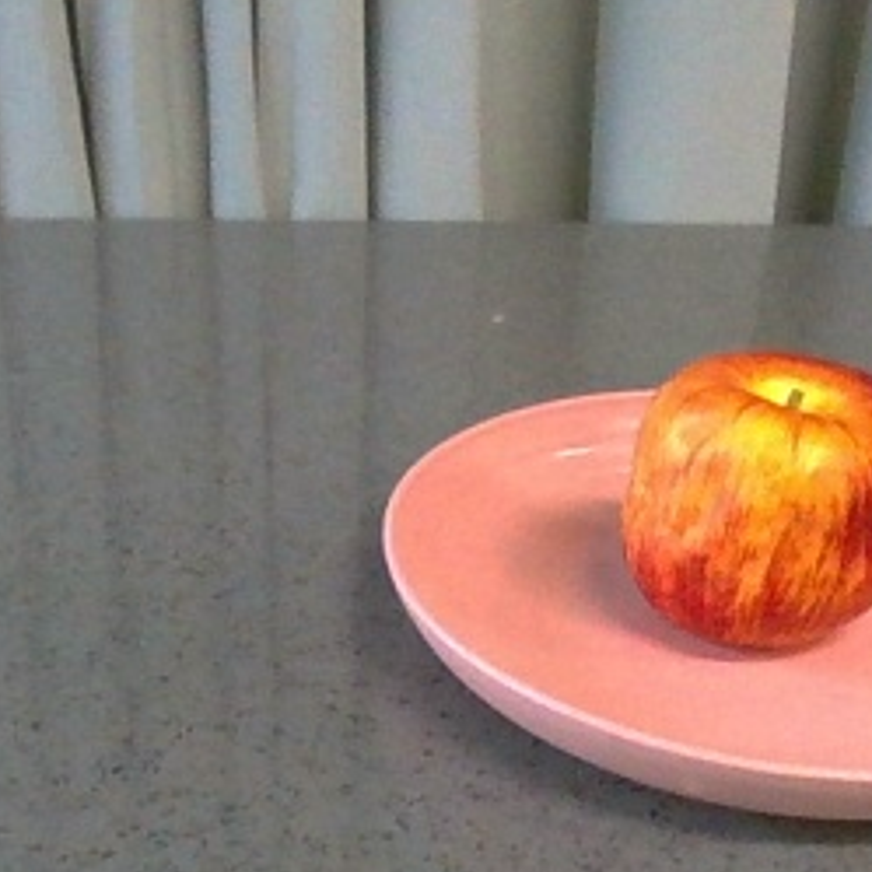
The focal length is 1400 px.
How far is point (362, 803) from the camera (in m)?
0.30
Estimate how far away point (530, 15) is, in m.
0.69
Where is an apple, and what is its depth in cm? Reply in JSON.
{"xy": [772, 506], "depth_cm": 30.7}
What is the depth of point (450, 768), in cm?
30.9
